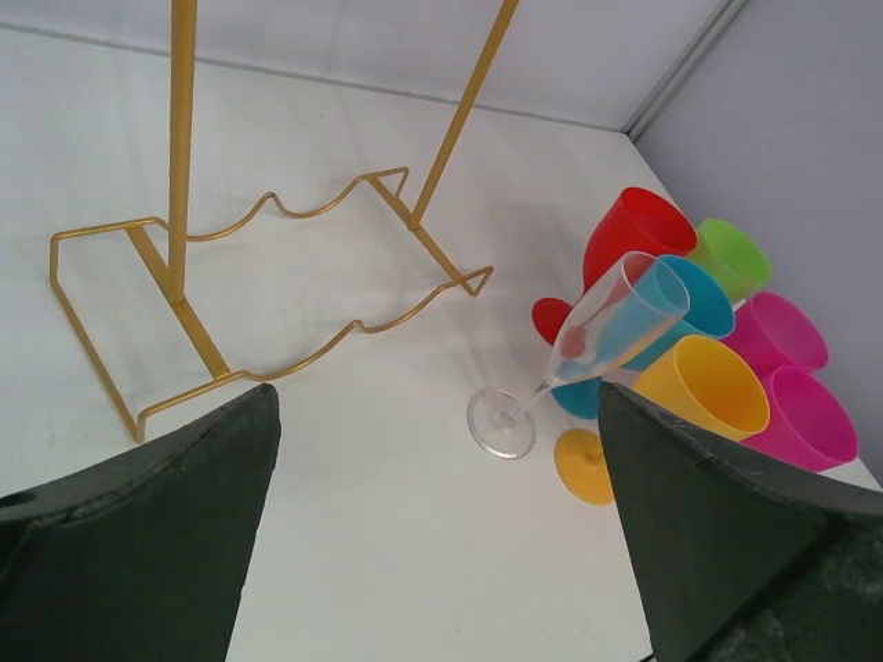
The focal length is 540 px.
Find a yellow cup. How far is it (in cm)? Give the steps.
Pixel: (700, 379)
Endpoints: (660, 357), (769, 417)
Size in pixels = sqrt((769 - 660)^2 + (417 - 357)^2) = 124 px
Actual size: about 9.1 cm
Depth = focal length * actual size / size in pixels = 540 * 9.1 / 124 = 39.6 cm
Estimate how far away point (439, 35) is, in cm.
71.9
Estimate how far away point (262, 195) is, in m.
0.53
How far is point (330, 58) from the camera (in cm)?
69.5
